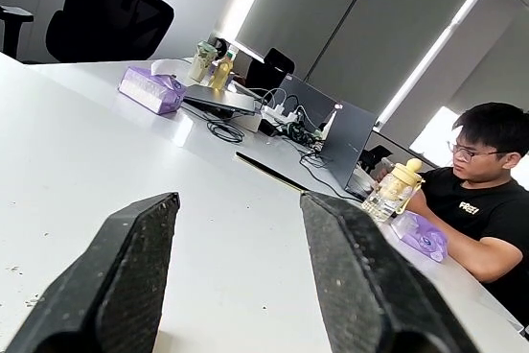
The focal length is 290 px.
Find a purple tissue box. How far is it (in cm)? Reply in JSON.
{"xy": [159, 94], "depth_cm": 59.2}
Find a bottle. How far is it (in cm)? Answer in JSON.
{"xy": [389, 200], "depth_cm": 77.3}
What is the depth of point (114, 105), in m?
0.528
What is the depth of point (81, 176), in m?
0.310
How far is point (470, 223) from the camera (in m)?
0.976
